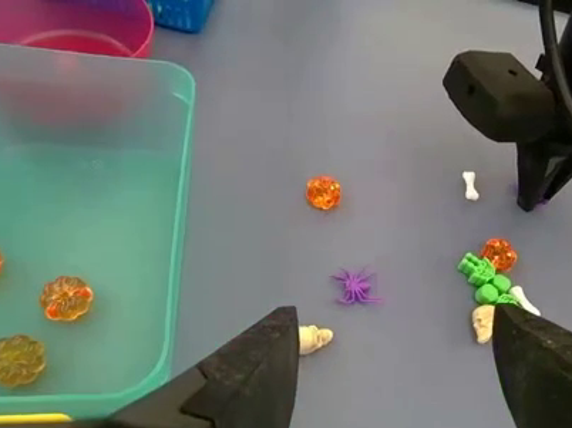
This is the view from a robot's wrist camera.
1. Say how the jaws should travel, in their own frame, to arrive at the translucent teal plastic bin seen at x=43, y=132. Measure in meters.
0.201 m left, then 0.026 m up, then 0.196 m forward.
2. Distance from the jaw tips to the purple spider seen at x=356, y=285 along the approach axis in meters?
0.162 m.
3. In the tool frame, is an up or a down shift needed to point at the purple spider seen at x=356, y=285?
Down.
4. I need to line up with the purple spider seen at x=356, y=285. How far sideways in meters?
0.007 m left.
